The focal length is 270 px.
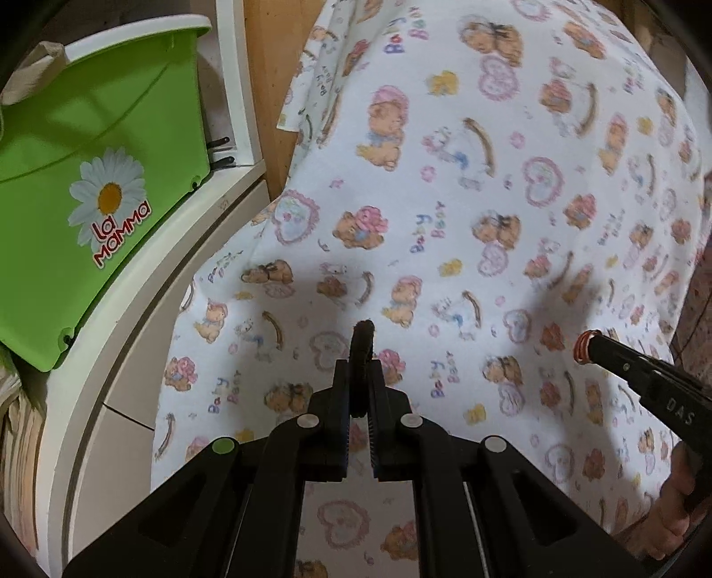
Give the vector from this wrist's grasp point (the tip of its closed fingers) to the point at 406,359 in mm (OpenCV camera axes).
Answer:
(41, 13, 74)

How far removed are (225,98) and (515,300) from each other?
1.582 ft

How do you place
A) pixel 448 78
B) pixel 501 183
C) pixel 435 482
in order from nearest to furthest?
pixel 435 482 < pixel 448 78 < pixel 501 183

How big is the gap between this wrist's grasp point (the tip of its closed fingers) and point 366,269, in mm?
80

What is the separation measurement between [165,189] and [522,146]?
386mm

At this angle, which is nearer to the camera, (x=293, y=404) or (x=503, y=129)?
(x=503, y=129)

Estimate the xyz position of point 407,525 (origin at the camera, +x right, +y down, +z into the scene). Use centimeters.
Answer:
(3.4, 14.5, 12.5)

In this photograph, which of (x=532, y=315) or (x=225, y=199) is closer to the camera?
(x=532, y=315)

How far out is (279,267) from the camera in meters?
0.178

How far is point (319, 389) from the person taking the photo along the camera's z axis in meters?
0.190

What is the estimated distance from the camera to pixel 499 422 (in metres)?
0.167

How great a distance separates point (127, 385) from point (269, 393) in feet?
0.633

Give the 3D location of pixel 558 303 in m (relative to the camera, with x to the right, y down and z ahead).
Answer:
(0.189, 0.006, 0.201)

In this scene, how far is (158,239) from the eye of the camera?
276mm

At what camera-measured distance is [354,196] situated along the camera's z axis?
14.8cm

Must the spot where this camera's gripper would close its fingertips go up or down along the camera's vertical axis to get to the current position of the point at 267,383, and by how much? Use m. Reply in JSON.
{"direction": "down", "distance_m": 0.031}

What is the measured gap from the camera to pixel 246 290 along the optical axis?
20.2cm

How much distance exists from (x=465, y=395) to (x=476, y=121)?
0.610ft

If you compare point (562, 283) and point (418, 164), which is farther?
point (562, 283)

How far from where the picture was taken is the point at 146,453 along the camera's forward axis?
0.231m

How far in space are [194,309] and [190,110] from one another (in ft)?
0.924

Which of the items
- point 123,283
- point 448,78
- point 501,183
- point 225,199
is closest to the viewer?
point 448,78

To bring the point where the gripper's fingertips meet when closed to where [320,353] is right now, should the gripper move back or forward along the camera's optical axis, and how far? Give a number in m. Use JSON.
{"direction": "forward", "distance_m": 0.078}

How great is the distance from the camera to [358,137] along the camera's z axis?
125mm

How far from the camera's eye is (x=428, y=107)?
0.120 meters

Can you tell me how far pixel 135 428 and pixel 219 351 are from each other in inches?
7.33

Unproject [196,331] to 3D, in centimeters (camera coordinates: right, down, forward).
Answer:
(-13.9, 3.1, 21.3)
